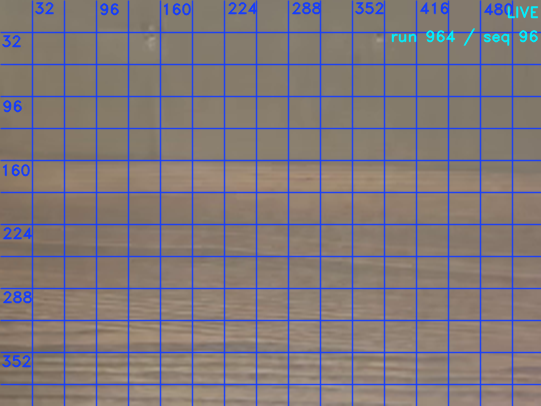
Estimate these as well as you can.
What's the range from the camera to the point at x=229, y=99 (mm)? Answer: approx. 617 mm
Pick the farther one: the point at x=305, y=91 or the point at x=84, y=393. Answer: the point at x=305, y=91
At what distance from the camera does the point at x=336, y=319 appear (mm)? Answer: approx. 435 mm
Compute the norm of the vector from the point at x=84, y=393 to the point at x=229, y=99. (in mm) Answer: approx. 316 mm
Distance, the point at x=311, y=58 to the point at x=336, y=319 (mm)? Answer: approx. 246 mm
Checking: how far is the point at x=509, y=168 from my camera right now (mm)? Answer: approx. 616 mm
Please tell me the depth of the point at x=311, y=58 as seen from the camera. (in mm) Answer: approx. 593 mm
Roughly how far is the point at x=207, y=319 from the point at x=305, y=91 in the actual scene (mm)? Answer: approx. 248 mm
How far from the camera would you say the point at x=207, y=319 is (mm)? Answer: approx. 433 mm
